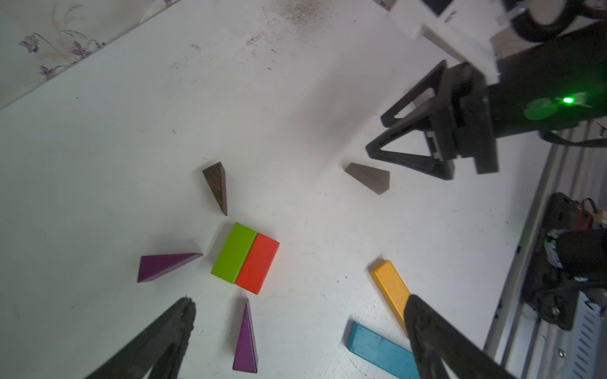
Depth of the spot at pixel (139, 37) from the viewer?
359 millimeters from the camera.
How much farther than the spot at pixel (387, 271) is the spot at pixel (129, 62) from the camera?
The spot at pixel (129, 62) is farther by 62 millimeters.
Who is nearer to the camera, the spot at pixel (204, 203) or the spot at pixel (186, 62)?
The spot at pixel (204, 203) is the nearer one.
From where this photo was taken, how far away is the spot at pixel (500, 339)?
288 millimeters, roughly.
the depth at the spot at pixel (87, 208)?
About 270 millimeters from the camera.
